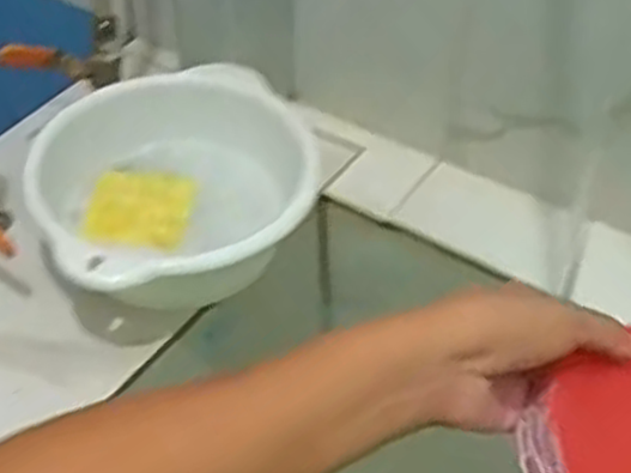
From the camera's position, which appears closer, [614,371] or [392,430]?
[392,430]

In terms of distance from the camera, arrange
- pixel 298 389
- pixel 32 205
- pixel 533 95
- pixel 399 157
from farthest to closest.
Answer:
pixel 399 157 > pixel 533 95 > pixel 32 205 > pixel 298 389

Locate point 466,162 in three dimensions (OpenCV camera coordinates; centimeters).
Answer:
(11.4, -5.8, 75.0)

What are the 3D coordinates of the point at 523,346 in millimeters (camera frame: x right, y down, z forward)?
(87, 47, 420)

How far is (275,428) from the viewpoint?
369 mm

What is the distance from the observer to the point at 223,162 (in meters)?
0.735

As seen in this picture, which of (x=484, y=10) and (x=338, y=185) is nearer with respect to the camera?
(x=484, y=10)

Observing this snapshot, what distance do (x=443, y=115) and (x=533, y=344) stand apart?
13.71 inches

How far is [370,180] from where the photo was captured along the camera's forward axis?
2.460ft

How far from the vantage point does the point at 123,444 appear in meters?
0.343

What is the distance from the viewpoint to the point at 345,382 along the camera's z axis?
1.259ft

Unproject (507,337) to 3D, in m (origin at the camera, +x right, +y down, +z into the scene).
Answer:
(0.079, 0.043, 0.415)

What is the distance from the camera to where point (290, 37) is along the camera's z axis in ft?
2.492

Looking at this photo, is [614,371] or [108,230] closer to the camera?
[614,371]

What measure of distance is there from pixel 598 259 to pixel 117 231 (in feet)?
1.133

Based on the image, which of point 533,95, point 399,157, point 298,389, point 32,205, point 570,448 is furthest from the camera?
point 399,157

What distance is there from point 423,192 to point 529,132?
3.51 inches

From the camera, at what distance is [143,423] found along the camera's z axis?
13.81 inches

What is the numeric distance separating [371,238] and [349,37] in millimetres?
160

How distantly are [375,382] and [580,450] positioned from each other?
0.384 ft

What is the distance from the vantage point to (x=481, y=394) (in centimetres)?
42.3

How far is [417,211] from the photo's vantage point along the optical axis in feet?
2.368

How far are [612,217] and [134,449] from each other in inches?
18.39
